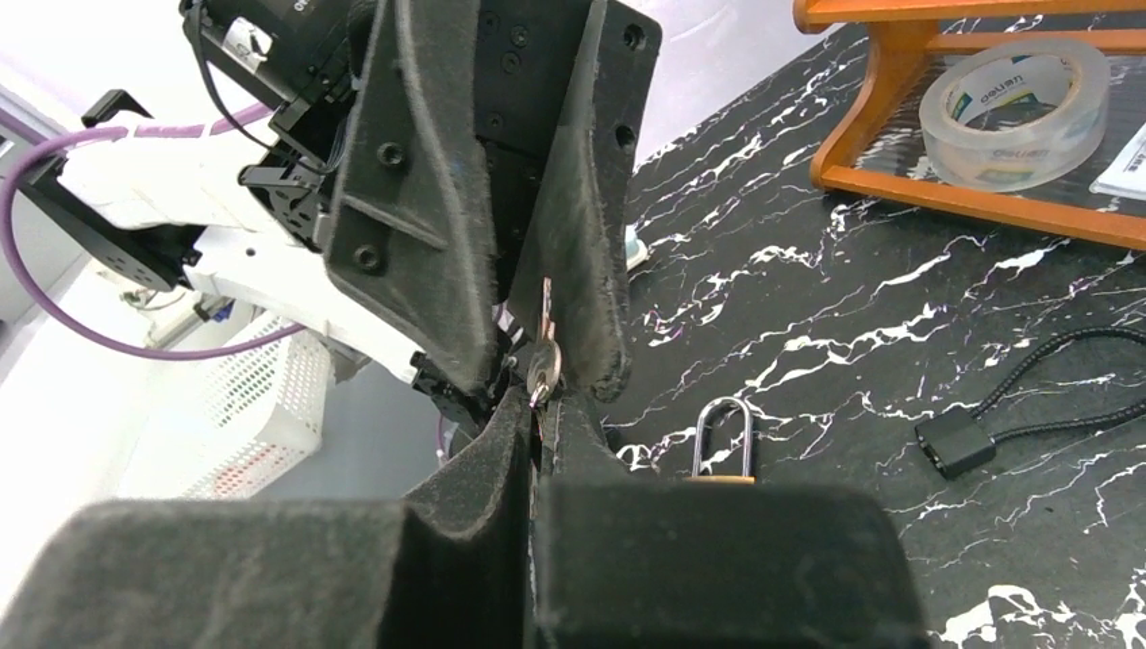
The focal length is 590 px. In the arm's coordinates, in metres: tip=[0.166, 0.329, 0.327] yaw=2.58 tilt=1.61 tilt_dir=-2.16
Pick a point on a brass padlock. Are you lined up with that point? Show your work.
Brass padlock: at (722, 402)
Spot straight below the gripper: (543, 399)
Error right in the picture ≈ -0.030 m, after correcting for the viewing angle (in raw pixels, the point is right of the landing spot)
Error up in the picture ≈ 0.191 m
Picture right, in the arm's axes = (cos(yaw), sin(yaw)) = (cos(2.58), sin(2.58)) = (-0.846, 0.533)
Picture up, in the arm's axes = (-sin(yaw), cos(yaw)) = (-0.533, -0.846)
Move = error right × picture right + error up × picture up = -0.030 × (-0.846, 0.533) + 0.191 × (-0.533, -0.846) = (-0.076, -0.178) m
Goal = tip + move = (0.166, 0.329) + (-0.076, -0.178) = (0.090, 0.151) m
Length of the move = √((-0.076)² + (-0.178)²) = 0.194 m
Lined up (within 0.02 m)? 0.194 ≥ 0.02, so no
